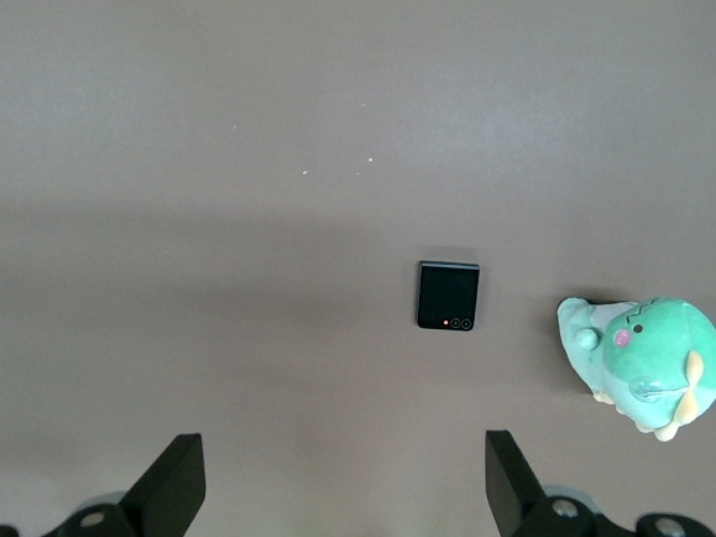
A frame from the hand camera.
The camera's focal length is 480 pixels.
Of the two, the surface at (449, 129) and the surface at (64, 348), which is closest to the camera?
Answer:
surface at (449, 129)
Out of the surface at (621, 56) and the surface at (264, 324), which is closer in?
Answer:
surface at (621, 56)
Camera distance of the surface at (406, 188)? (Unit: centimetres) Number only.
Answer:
56.8
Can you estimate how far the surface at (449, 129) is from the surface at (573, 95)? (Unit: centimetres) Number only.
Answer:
14.3
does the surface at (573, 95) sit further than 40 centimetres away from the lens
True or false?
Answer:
True.
